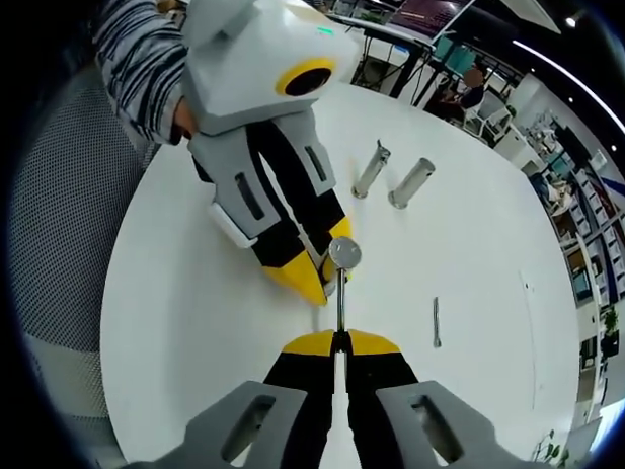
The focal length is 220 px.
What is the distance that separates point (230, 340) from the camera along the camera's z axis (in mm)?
135

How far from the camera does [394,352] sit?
0.257 feet

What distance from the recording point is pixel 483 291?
0.204m

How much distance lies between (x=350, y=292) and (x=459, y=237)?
180 millimetres

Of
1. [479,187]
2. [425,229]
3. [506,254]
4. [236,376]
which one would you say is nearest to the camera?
[236,376]

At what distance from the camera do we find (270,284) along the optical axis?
16.2cm

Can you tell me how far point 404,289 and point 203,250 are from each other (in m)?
0.183

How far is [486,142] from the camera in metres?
2.281

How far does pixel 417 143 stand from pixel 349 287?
1.000 ft

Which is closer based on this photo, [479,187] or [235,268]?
[235,268]

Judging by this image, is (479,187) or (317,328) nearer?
(317,328)

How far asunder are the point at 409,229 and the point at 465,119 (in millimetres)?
2318

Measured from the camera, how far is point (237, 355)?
13.1cm

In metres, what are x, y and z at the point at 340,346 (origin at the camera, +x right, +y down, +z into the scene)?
(0.015, 0.064, 0.109)

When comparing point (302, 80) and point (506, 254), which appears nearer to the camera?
point (302, 80)

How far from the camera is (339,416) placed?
0.118 meters

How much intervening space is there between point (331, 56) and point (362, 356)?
126 millimetres

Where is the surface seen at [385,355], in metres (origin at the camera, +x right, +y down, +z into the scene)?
(0.030, 0.051, 0.077)

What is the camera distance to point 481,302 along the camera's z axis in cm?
19.5

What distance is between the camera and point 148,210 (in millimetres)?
166

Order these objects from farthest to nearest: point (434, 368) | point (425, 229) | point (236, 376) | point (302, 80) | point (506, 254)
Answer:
point (506, 254) > point (425, 229) > point (434, 368) > point (236, 376) > point (302, 80)

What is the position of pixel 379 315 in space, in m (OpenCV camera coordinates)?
(0.056, 0.069, 0.167)

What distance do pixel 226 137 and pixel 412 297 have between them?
0.645 feet
